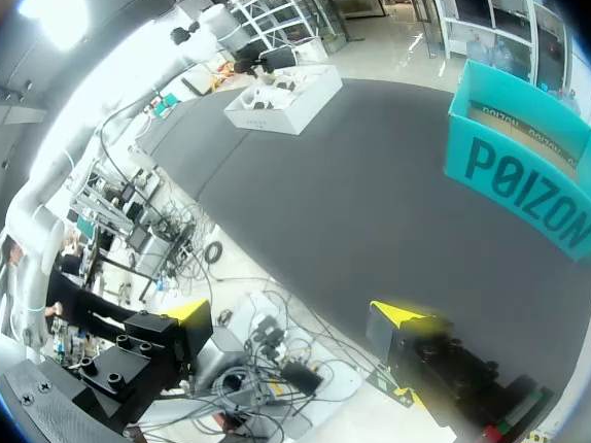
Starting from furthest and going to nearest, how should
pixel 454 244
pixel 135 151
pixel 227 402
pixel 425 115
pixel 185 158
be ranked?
pixel 135 151
pixel 185 158
pixel 227 402
pixel 425 115
pixel 454 244

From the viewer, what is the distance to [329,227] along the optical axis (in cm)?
44.0

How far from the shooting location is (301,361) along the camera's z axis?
0.899 m

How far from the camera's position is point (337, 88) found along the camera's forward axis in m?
0.651

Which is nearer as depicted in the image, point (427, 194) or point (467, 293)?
point (467, 293)

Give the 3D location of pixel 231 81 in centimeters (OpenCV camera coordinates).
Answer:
(-141.9, -312.6, 398.7)

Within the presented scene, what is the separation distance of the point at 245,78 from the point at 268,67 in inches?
151.45

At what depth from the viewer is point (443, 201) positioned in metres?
0.352

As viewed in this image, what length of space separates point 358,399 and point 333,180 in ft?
3.251

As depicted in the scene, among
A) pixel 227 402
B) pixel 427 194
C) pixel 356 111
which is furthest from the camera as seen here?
pixel 227 402

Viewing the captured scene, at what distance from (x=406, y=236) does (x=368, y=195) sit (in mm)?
121

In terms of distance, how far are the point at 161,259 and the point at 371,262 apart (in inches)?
81.00

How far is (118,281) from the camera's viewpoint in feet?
7.880

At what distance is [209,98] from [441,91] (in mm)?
1522

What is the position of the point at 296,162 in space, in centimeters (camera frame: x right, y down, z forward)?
(0.1, -16.0, 57.4)

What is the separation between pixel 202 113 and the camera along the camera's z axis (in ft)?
4.041

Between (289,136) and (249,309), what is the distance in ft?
3.303

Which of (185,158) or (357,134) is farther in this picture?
(185,158)

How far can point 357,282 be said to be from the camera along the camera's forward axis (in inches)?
14.36

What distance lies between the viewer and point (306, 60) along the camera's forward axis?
2.736 meters

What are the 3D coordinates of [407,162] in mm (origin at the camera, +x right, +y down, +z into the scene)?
(248, -132, 425)

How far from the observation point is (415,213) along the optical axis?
0.370 m

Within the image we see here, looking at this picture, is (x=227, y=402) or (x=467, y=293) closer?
(x=467, y=293)
